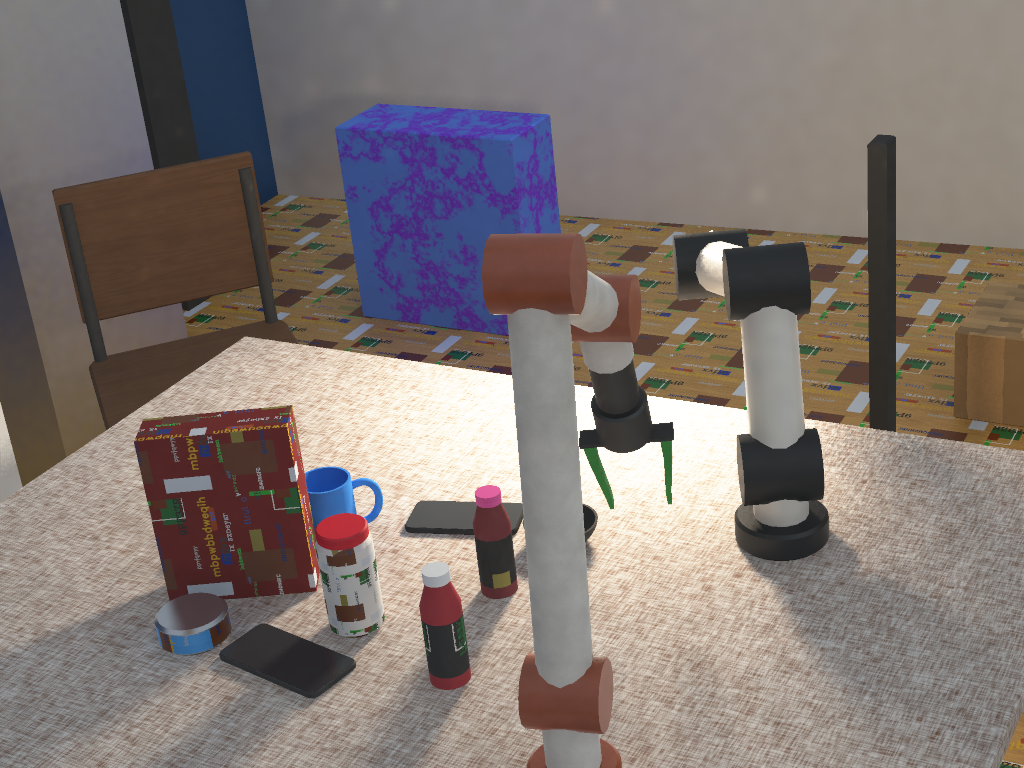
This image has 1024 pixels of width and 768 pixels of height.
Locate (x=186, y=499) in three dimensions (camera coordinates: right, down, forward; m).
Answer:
(-0.379, 0.134, 1.951)

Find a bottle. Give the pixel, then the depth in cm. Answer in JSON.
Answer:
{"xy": [443, 629], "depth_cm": 177.1}

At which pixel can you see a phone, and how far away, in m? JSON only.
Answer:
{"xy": [454, 517], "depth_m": 2.117}

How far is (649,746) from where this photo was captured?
1685mm

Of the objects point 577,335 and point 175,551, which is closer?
point 577,335

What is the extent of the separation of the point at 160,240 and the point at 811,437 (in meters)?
2.009

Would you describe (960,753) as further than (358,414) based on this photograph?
No

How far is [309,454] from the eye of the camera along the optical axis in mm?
2329

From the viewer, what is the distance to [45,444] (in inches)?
156.67

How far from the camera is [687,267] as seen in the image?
2.099 metres

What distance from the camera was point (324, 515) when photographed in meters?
2.045

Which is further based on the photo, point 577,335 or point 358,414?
point 358,414

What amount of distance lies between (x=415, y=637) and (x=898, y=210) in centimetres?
340.1

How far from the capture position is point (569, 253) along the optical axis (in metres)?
1.403

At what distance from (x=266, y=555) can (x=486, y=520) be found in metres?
0.276

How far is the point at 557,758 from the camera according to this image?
1591 millimetres

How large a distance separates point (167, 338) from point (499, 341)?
0.928 m

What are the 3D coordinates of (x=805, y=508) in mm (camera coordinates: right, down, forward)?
(345, 147, 1972)

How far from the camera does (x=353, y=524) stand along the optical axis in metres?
1.878
